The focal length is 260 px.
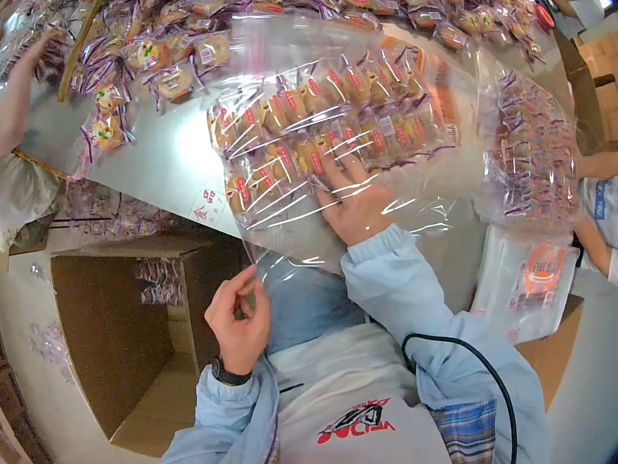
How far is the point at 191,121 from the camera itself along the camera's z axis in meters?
0.37

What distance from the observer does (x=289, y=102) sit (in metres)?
0.33

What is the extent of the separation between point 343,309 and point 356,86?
0.36 meters

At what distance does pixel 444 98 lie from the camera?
41.4 centimetres

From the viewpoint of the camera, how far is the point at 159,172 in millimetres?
373

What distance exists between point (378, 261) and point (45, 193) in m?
0.80

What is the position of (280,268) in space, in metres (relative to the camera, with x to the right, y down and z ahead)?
(-0.049, 0.062, 0.448)

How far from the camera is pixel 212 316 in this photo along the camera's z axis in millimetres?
297

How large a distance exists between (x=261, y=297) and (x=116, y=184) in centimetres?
31.9

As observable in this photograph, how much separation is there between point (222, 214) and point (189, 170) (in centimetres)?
9.2

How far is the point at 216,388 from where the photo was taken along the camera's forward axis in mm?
302

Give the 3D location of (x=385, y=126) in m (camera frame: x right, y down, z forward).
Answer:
(0.111, -0.148, 0.342)

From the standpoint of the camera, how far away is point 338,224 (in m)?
0.34

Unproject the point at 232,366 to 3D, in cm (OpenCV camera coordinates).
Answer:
(-9.8, 18.1, 30.8)

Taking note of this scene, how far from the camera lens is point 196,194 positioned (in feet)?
1.25

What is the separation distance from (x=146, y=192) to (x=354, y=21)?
1.541ft

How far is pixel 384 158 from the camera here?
35.2cm

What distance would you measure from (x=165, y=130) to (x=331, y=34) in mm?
328
